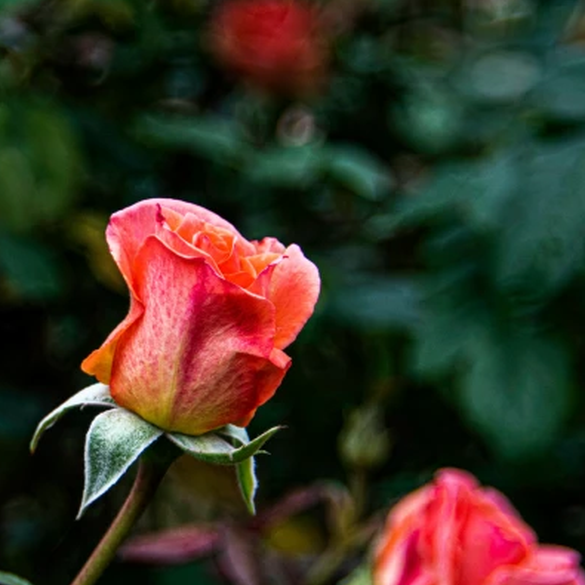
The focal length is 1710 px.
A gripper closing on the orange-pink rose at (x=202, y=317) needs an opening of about 0.046 m.
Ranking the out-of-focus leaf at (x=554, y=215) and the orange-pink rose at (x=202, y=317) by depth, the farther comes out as the out-of-focus leaf.
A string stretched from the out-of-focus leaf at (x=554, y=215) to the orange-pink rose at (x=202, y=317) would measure 0.243 m.
